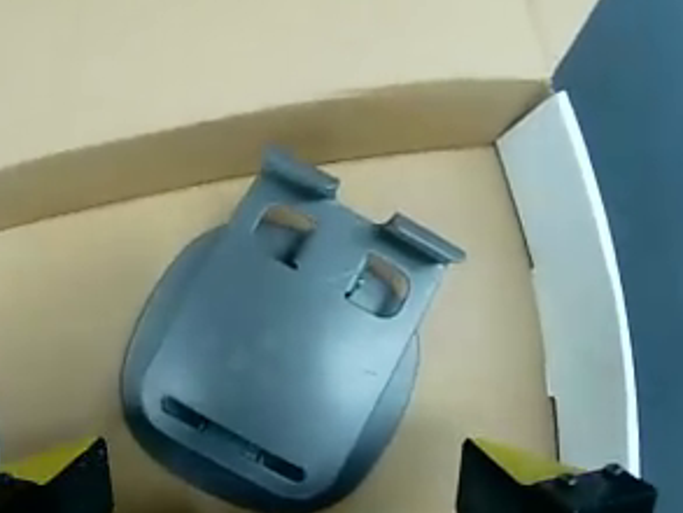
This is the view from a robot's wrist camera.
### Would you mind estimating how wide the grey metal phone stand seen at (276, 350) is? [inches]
approximately 3.5 in

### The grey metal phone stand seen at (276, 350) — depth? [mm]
approximately 134 mm

